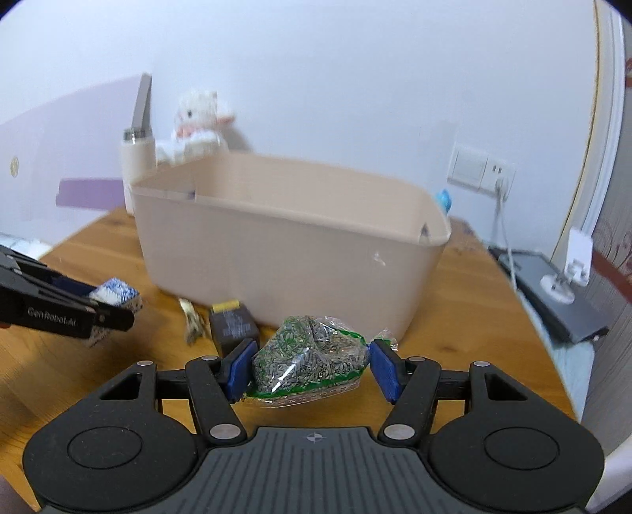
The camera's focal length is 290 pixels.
### For this image, determine the depth of the point at (542, 291). Roughly is fine.
Roughly 489 mm

### Which one is closer to the lens, the point at (392, 360) or the point at (356, 137), in this image?
The point at (392, 360)

### Now find how far the point at (351, 122) is from the point at (462, 218). Roughly is fine.
Roughly 359 mm

